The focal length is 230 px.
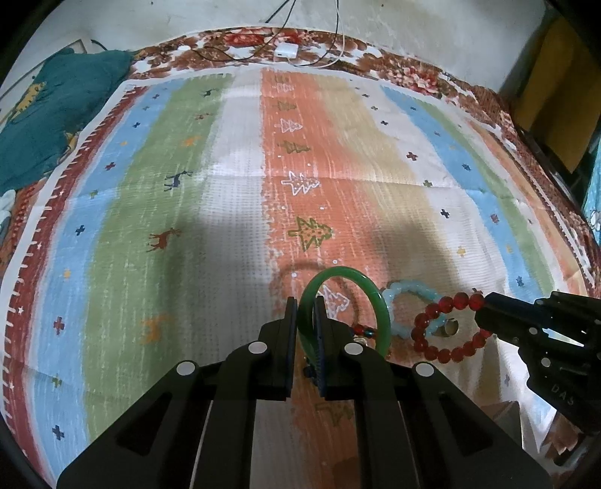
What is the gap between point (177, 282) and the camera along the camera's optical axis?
17.2 cm

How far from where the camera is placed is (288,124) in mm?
317

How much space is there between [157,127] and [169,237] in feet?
0.770

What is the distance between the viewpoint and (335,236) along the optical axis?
0.223m

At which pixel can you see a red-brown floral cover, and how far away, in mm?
(420, 76), 612 mm

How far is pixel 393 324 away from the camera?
0.186 meters

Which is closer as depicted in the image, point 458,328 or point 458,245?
point 458,328

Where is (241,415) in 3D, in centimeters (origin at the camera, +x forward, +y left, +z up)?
(4.8, 1.7, -4.4)

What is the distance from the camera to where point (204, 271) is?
0.182 metres

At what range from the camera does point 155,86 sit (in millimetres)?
368

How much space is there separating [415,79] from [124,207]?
3.013 feet

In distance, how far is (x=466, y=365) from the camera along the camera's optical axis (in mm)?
170

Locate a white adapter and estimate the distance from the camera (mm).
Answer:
[287,49], 534 mm

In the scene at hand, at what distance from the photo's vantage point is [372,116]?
384 mm

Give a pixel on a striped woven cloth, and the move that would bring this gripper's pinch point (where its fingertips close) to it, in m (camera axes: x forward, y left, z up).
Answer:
(233, 211), offset (0.088, 0.070, 0.072)

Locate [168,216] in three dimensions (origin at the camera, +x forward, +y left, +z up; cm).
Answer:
(20.3, 13.8, 3.3)

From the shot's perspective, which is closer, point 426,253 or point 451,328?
point 451,328

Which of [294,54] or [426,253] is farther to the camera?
[294,54]

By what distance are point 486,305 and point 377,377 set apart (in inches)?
4.58

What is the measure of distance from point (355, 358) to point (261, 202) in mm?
190
